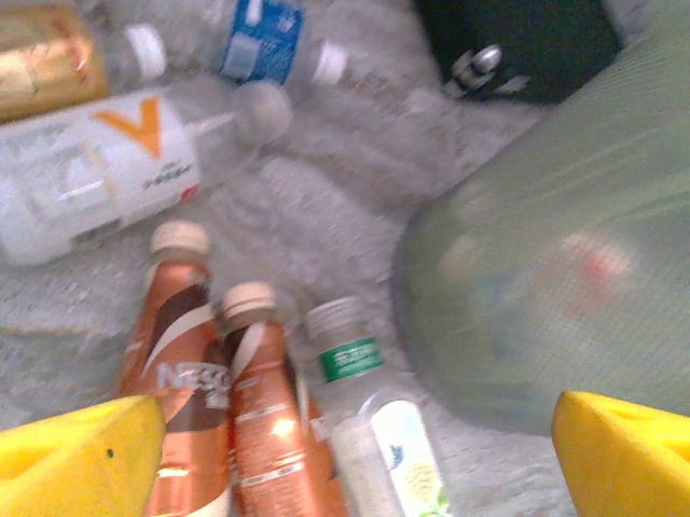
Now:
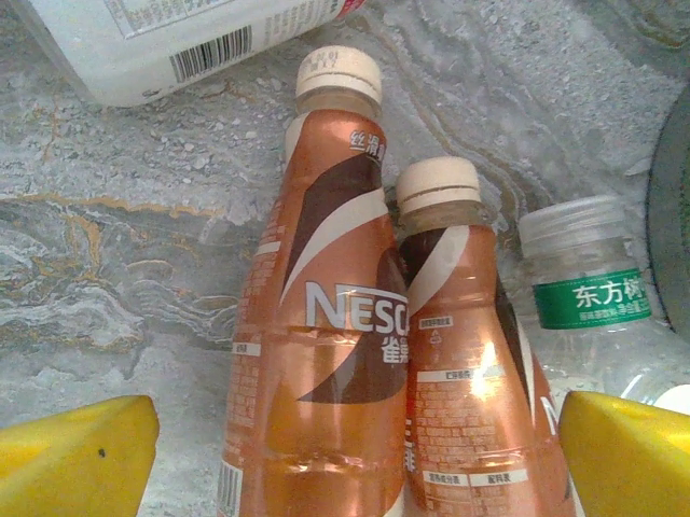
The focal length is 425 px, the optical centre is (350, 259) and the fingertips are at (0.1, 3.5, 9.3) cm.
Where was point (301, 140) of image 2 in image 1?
[154, 279]
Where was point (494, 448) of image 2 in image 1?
[281, 453]
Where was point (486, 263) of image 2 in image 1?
[276, 344]
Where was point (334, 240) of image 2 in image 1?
[176, 337]
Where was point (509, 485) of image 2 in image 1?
[290, 474]
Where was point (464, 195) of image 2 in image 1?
[261, 304]
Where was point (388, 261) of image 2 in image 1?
[212, 346]
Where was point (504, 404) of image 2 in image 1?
[287, 427]
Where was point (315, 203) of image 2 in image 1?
[163, 317]
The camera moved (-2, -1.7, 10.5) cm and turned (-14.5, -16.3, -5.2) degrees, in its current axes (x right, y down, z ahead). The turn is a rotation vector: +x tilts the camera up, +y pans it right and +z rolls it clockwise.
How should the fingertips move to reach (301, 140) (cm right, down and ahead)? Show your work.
In image 1: (154, 279)
Lens distortion: small
With the camera's turn undone = (154, 279) rotated by (14.5, 16.3, 5.2) degrees = (288, 161)
Disparity in y = 161 - 140 = 21 px
Pixels from centre = 161 - 259 = -98 px
Depth = (focal length · move down - pixels from centre · move ahead) / disparity = (425 · (-1.7) - (-98) · 10.5) / 21 = (-722.5 - (-1029)) / 21 = 306.5 / 21 = 14.6 cm
Right of the camera = (x - centre x) · depth / focal length = (301 - 350) · 14.6 / 425 = -1.7 cm
Down from the camera = (y - centre y) · depth / focal length = (140 - 259) · 14.6 / 425 = -4.1 cm
Offset = (right, down, depth) - fingertips = (-1.7, -4.1, 14.6) - (0.1, 3.5, 9.3) = (-1.8, -7.6, 5.3) cm
Between the fingers? no
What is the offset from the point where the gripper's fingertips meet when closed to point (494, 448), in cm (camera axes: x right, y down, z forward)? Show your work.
In image 1: (281, 453)
Lens distortion: small
With the camera's turn undone = (281, 453) rotated by (14.5, 16.3, 5.2) degrees = (393, 332)
Disparity in y = 332 - 448 = -116 px
Pixels from centre = 332 - 259 = 73 px
Depth = (focal length · move down - pixels from centre · move ahead) / disparity = (425 · (-1.7) - 73 · 10.5) / (-116) = (-722.5 - 766.5) / (-116) = -1489 / (-116) = 12.8 cm
Right of the camera = (x - centre x) · depth / focal length = (494 - 350) · 12.8 / 425 = 4.3 cm
Down from the camera = (y - centre y) · depth / focal length = (448 - 259) · 12.8 / 425 = 5.7 cm
Offset = (right, down, depth) - fingertips = (4.3, 5.7, 12.8) - (0.1, 3.5, 9.3) = (4.2, 2.2, 3.5) cm
Between the fingers? no
